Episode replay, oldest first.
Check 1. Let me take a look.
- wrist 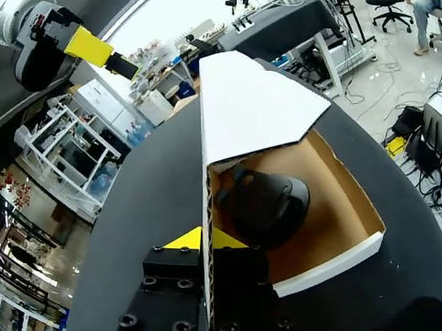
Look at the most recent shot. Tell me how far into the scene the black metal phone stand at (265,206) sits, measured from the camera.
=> 0.6 feet
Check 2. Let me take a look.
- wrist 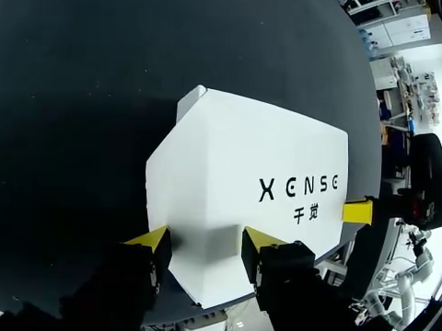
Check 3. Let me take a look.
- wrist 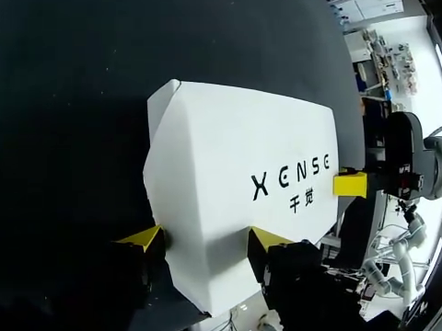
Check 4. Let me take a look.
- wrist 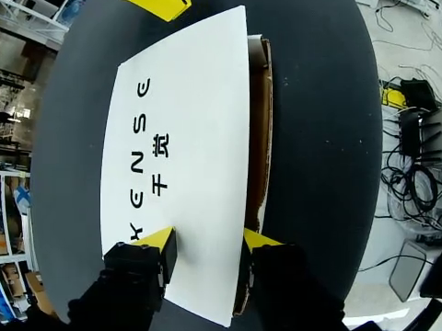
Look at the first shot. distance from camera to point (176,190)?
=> 1.1 feet
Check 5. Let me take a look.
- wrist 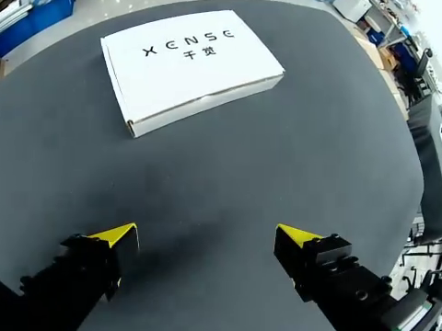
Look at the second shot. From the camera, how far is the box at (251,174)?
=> 0.4 feet
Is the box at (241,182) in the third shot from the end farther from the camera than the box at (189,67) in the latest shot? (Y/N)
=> N
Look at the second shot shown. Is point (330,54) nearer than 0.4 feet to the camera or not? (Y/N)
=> N
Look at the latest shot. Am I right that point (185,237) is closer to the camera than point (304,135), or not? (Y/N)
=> Y
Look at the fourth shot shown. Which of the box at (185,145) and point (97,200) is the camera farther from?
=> point (97,200)
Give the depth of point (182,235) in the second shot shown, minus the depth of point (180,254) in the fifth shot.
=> -0.2 feet
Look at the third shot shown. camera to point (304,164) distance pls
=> 0.5 feet
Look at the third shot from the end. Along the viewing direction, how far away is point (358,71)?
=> 8.8 feet
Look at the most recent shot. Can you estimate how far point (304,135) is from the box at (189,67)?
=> 0.6 feet
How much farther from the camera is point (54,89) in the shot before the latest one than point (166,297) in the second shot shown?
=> 0.6 feet
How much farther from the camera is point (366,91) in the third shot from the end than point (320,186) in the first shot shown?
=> 9.3 feet
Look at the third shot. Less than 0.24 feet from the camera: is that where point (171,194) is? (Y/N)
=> N
